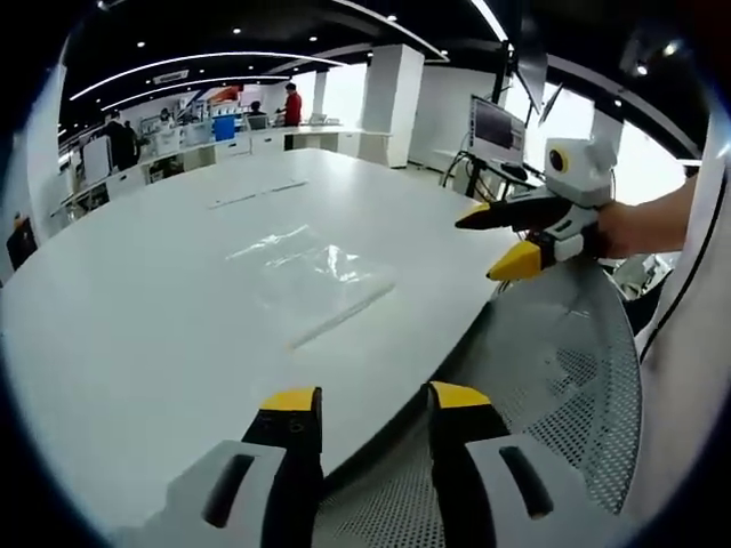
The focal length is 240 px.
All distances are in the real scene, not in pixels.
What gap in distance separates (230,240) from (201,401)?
29.4cm

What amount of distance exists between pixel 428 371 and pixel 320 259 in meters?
0.225

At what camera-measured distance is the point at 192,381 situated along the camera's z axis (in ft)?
0.561

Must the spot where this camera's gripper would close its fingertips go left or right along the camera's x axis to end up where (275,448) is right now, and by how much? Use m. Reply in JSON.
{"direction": "left", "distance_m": 0.028}

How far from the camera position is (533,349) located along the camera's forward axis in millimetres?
183

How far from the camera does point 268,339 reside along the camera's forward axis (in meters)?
0.233

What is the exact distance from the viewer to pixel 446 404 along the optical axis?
0.081m

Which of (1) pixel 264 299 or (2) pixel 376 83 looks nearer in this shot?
(1) pixel 264 299

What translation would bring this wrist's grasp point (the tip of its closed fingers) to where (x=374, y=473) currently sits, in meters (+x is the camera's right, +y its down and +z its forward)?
(0.004, 0.114, 0.026)

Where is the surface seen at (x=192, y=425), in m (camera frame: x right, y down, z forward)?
(-0.159, 0.133, 0.138)

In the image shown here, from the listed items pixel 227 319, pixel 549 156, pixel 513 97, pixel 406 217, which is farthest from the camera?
pixel 513 97

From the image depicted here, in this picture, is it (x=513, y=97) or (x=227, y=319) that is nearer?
(x=227, y=319)

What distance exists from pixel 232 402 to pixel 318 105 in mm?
6764

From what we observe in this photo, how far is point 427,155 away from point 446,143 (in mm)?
505

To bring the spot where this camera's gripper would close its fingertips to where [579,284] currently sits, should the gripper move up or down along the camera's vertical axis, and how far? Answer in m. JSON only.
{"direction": "up", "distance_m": 0.040}

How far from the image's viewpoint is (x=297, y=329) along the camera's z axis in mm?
252

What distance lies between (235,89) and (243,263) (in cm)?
748.2

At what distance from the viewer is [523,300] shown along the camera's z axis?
26.6 centimetres

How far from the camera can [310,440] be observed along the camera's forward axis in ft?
0.214

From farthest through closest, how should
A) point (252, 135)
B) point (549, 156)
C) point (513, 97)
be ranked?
point (513, 97) → point (252, 135) → point (549, 156)

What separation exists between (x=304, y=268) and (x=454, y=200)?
22.35 inches

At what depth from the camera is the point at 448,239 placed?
1.566 feet

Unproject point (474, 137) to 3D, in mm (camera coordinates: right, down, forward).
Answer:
(376, -503, 728)

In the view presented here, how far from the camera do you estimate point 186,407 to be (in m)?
0.149

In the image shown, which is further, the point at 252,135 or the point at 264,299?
the point at 252,135

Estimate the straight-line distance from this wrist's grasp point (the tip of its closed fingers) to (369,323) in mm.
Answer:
149

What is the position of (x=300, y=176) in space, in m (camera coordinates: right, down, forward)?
(-0.230, -0.319, 0.717)
